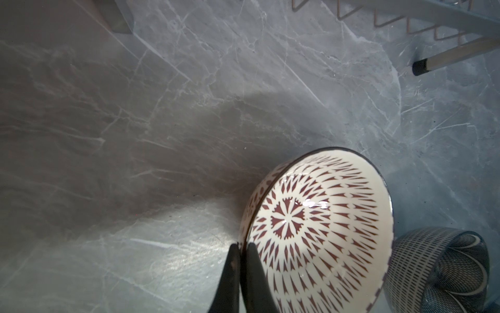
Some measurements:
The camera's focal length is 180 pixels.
Q1. Tell me the distance between the camera and the white lattice-patterned bowl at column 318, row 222. Report lengths in centimetres. Round it. Just the number.
A1. 14

Q2. Is the white lattice-patterned bowl leftward or rightward of the gripper?
A2. right

